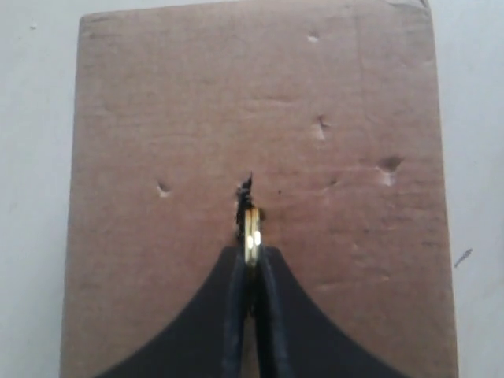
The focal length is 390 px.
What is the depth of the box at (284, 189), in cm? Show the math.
Actual size ≈ 13.2 cm
Edge pixels: (71, 189), (443, 189)
Size in the image = 443 − 71 = 372 px
Distance from the camera = focal length × actual size / size in the image = 390 × 13.2 / 372 = 13.8 cm
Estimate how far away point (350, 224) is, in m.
0.129
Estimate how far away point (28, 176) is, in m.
0.270
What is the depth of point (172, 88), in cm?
14.6
